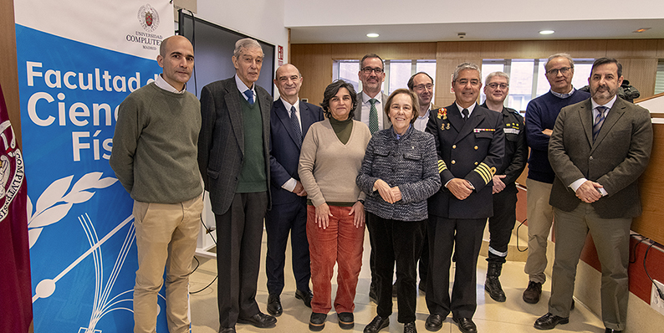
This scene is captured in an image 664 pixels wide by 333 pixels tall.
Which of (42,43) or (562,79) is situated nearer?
(42,43)

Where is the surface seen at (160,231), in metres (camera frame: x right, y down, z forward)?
(-0.88, 0.33, 1.92)

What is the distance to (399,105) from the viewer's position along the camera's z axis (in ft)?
7.37

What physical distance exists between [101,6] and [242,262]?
1.65m

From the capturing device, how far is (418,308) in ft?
9.41

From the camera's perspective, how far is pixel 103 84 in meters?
1.93

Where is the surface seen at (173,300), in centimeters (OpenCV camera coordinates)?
(-94, 80, 222)

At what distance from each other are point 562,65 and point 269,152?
2.31 metres

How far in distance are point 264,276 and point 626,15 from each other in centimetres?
596

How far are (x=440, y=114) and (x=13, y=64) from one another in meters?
2.25

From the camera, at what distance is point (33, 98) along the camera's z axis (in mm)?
1629

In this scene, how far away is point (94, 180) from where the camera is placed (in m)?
1.92

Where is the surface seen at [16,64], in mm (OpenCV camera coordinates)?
(-1335, -430, 1581)

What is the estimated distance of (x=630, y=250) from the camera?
96.9 inches

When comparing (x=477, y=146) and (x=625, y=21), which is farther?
(x=625, y=21)

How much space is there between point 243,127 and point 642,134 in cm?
241

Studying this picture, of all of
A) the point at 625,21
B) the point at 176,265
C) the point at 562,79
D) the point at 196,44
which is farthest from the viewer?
the point at 625,21

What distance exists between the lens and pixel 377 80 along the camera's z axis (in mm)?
2838

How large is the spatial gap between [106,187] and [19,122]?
497 mm

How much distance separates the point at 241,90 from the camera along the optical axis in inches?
92.3

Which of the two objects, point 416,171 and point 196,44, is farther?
point 196,44

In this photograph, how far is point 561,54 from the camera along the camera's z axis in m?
2.91

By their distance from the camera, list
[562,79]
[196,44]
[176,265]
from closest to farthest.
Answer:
1. [176,265]
2. [562,79]
3. [196,44]
